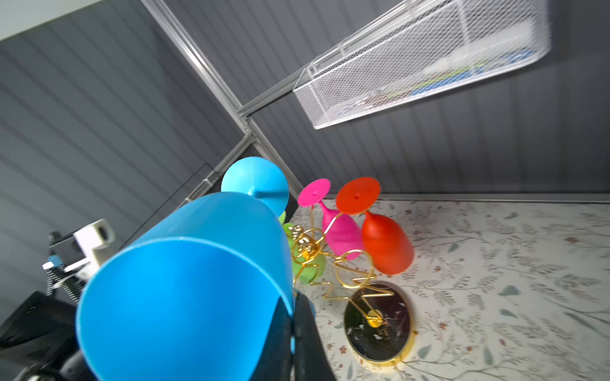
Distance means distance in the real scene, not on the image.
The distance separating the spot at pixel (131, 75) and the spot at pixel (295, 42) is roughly 0.525 meters.
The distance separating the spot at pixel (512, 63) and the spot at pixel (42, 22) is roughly 0.994 meters.
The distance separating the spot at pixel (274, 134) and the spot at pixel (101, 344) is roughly 0.841 meters.
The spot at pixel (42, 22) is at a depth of 0.546 meters.
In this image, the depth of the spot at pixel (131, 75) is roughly 0.667 meters.
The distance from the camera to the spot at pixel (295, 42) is 0.552 meters.
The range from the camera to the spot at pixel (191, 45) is 0.756 meters.
